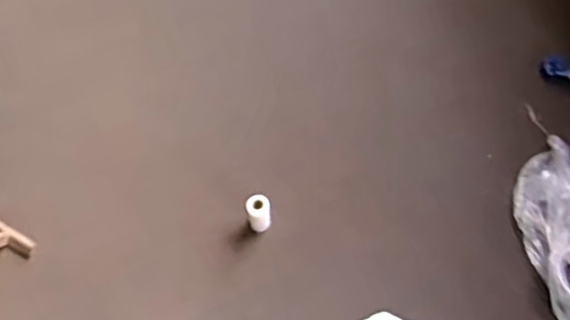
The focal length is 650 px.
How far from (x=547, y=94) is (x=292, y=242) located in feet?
2.588

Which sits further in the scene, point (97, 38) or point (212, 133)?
point (97, 38)

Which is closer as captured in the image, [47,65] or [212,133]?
[212,133]

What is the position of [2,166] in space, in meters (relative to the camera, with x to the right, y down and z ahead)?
(-0.764, 0.019, 1.776)

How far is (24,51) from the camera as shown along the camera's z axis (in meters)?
2.062

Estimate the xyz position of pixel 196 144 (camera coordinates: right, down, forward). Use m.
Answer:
(-0.240, -0.041, 1.795)

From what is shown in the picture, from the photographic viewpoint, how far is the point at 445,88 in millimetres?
1776

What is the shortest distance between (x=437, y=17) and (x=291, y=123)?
60.0 cm

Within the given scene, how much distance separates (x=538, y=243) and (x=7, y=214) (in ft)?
4.389

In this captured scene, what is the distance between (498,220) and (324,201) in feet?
1.453

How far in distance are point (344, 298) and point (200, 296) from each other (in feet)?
1.167

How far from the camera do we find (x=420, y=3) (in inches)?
80.10

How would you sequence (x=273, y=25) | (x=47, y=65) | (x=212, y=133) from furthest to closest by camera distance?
1. (x=273, y=25)
2. (x=47, y=65)
3. (x=212, y=133)

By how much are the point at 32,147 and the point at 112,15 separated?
1.948 feet

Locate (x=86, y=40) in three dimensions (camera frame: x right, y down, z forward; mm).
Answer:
(-610, -365, 2048)

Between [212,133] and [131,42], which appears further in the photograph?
[131,42]

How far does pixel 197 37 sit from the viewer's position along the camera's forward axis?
6.300 ft

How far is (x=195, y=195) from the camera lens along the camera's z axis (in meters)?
1.616

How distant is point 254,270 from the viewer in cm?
151.9

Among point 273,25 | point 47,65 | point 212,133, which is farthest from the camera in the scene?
point 273,25

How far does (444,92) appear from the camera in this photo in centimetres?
177.6

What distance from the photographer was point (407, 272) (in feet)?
5.200

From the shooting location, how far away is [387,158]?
1748mm
